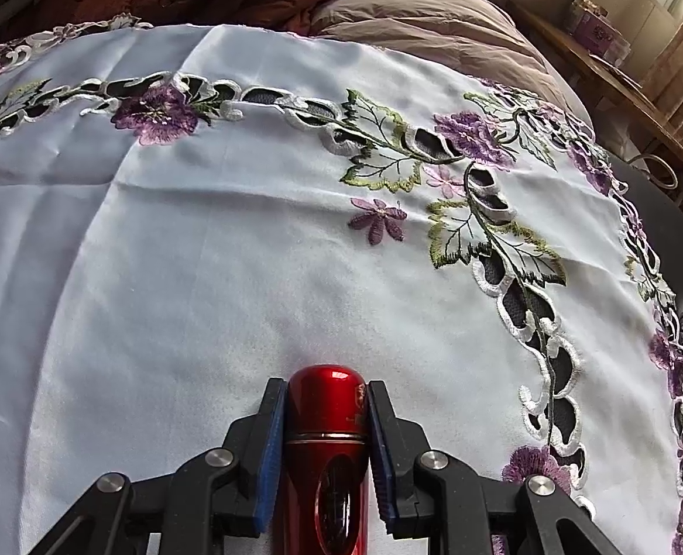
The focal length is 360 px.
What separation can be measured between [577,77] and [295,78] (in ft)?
2.317

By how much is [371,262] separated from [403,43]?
340 millimetres

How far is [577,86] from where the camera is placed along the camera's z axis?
0.580 meters

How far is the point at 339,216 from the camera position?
168 millimetres

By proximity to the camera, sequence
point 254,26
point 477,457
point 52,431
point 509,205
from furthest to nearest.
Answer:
point 254,26, point 509,205, point 477,457, point 52,431

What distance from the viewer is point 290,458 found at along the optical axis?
9.7 cm

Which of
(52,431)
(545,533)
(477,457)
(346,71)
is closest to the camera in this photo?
(545,533)

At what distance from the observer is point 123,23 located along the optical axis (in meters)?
0.257

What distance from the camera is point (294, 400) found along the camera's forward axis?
0.106 metres

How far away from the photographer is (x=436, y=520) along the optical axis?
6.1 centimetres

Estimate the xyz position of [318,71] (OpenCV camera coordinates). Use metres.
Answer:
(-0.015, -0.153, 0.235)

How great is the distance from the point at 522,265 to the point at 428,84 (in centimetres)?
17.2

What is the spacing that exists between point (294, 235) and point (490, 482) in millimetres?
123

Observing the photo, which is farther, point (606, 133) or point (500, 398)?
point (606, 133)

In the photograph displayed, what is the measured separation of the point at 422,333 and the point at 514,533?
0.308ft

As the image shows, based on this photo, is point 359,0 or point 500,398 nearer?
point 500,398

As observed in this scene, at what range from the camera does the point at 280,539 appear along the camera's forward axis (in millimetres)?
95

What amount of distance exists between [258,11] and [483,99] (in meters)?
0.328

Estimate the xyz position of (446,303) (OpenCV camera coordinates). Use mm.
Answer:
(48, 12, 159)

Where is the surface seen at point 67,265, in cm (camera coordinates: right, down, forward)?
(-11.6, -0.7, 12.1)

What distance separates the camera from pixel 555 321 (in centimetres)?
17.0

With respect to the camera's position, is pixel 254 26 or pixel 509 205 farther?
pixel 254 26

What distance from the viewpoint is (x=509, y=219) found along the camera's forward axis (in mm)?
199
